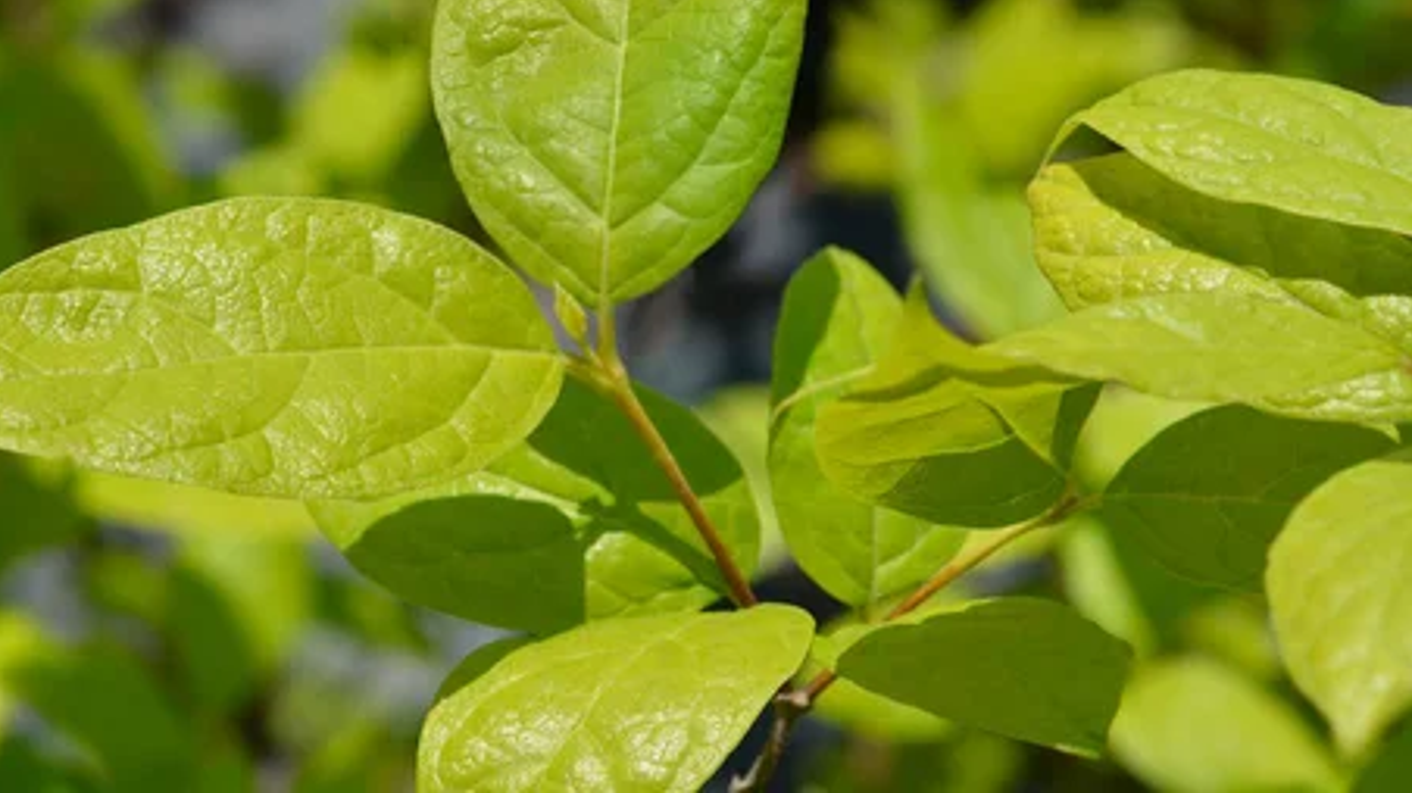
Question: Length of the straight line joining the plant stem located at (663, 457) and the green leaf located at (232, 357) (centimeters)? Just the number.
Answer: 4.6

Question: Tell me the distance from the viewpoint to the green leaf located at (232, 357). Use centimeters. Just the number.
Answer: 25.4

